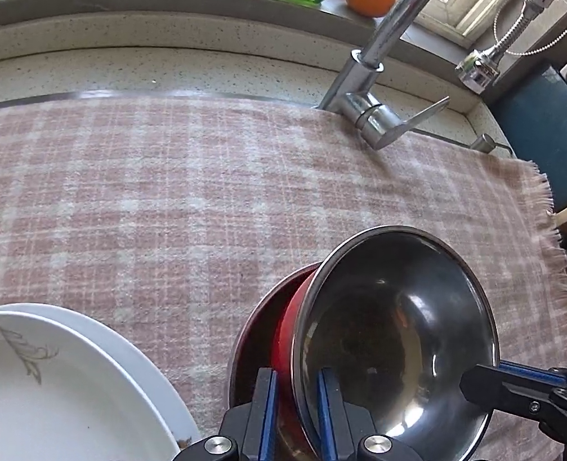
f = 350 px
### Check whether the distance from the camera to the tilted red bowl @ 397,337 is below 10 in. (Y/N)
Y

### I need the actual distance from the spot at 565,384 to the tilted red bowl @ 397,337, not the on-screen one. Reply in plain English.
That's roughly 3.6 in.

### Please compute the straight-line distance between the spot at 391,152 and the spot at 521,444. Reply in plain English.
That's roughly 14.0 in.

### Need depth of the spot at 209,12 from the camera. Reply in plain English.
14.3 in from the camera.

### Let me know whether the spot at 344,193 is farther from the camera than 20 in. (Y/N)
N

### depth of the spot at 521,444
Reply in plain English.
Close to 9.9 in.

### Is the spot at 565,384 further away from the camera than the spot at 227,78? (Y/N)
N

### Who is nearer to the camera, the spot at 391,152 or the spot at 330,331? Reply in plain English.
The spot at 330,331, it seems.

